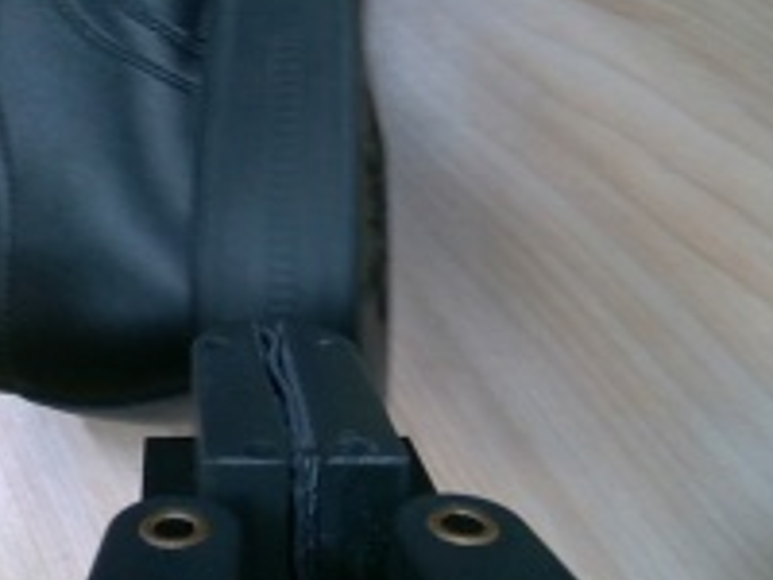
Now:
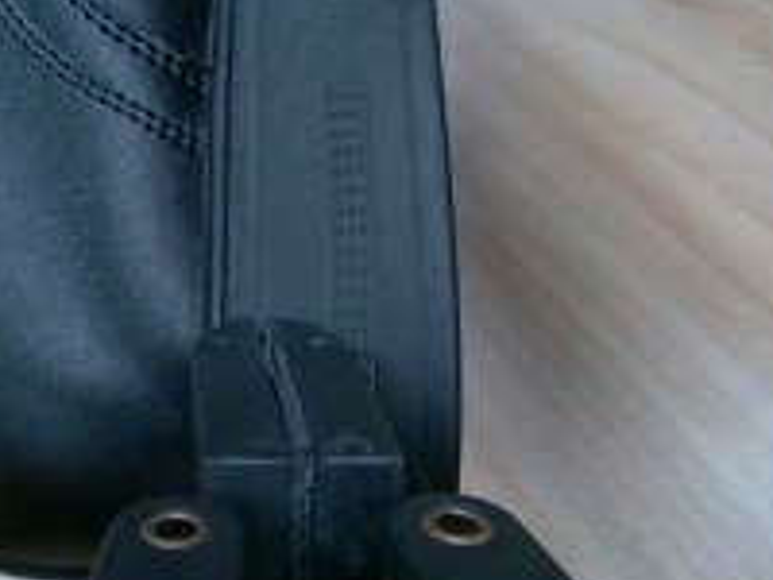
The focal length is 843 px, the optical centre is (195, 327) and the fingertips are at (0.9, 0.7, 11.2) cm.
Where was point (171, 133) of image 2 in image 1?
[179, 83]
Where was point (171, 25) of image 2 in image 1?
[180, 13]
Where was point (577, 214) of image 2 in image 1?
[537, 176]
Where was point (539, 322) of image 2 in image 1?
[503, 258]
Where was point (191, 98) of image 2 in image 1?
[190, 59]
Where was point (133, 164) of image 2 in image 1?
[155, 105]
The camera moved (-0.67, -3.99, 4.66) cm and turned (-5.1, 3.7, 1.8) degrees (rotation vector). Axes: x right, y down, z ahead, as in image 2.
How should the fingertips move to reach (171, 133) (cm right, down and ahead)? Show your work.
Same point in image 1: (179, 83)
Lens distortion: small
Without the rotation = (179, 83) rotated by (5.1, -3.7, -1.8) degrees = (114, 0)
Disparity in y = 0 - 133 = -133 px
Pixels from centre = 0 - 327 = -327 px
Depth = (focal length · move down - pixels from centre · move ahead) / disparity = (843 · (-3.99) - (-327) · 4.66) / (-133) = (-3363.57 - (-1523.82)) / (-133) = -1839.75 / (-133) = 13.8 cm
Right of the camera = (x - centre x) · depth / focal length = (171 - 195) · 13.8 / 843 = -0.4 cm
Down from the camera = (y - centre y) · depth / focal length = (133 - 327) · 13.8 / 843 = -3.2 cm
Offset = (right, down, depth) - fingertips = (-0.4, -3.2, 13.8) - (0.9, 0.7, 11.2) = (-1.3, -3.9, 2.6) cm
Would the fingertips close on that exact spot? no
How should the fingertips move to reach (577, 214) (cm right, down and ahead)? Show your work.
Same point in image 1: (537, 176)
Lens distortion: small
Without the rotation = (537, 176) rotated by (5.1, -3.7, -1.8) degrees = (475, 92)
Disparity in y = 92 - 214 = -122 px
Pixels from centre = 92 - 327 = -235 px
Depth = (focal length · move down - pixels from centre · move ahead) / disparity = (843 · (-3.99) - (-235) · 4.66) / (-122) = (-3363.57 - (-1095.1)) / (-122) = -2268.47 / (-122) = 18.6 cm
Right of the camera = (x - centre x) · depth / focal length = (577 - 195) · 18.6 / 843 = 8.4 cm
Down from the camera = (y - centre y) · depth / focal length = (214 - 327) · 18.6 / 843 = -2.5 cm
Offset = (right, down, depth) - fingertips = (8.4, -2.5, 18.6) - (0.9, 0.7, 11.2) = (7.5, -3.2, 7.4) cm
Would the fingertips close on that exact spot? no
